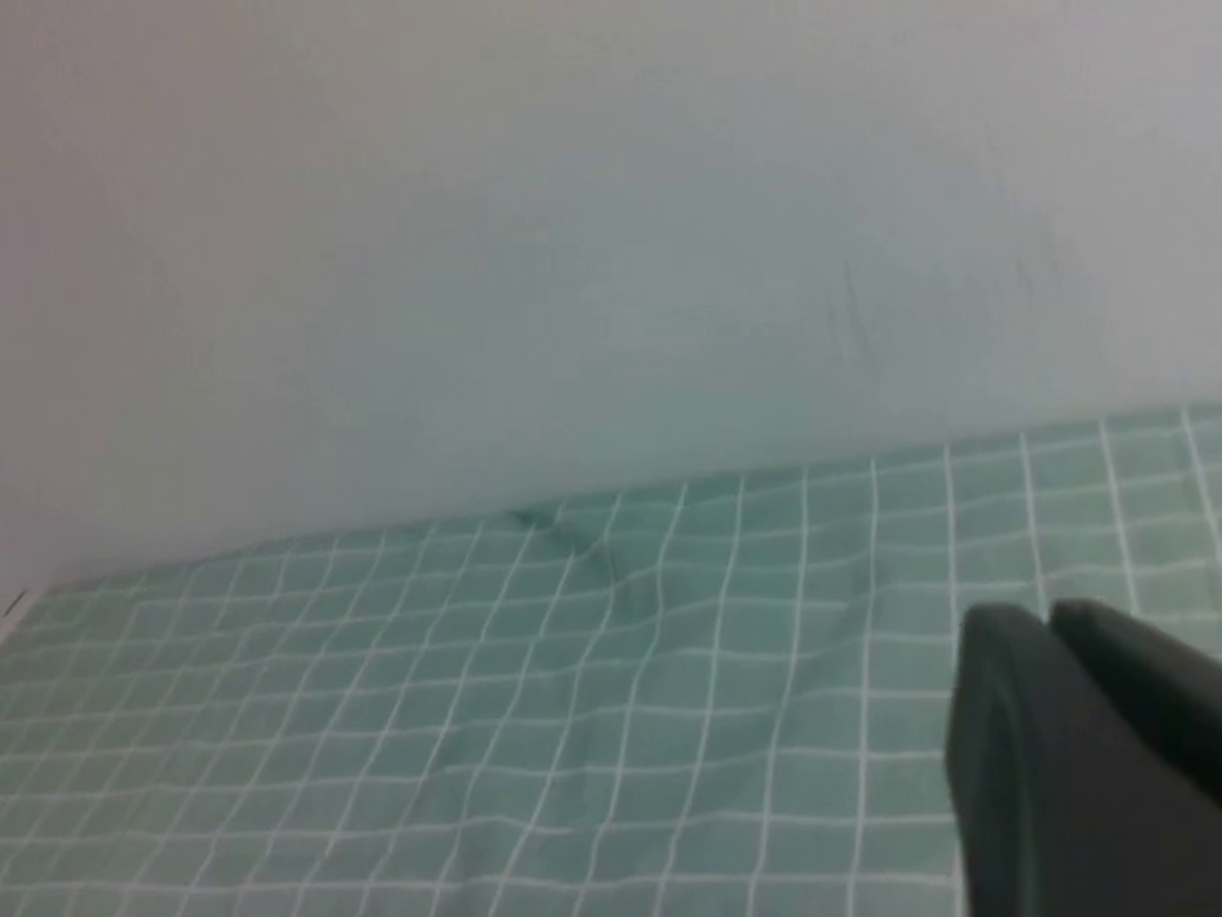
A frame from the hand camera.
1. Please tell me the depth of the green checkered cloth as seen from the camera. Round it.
0.68 m
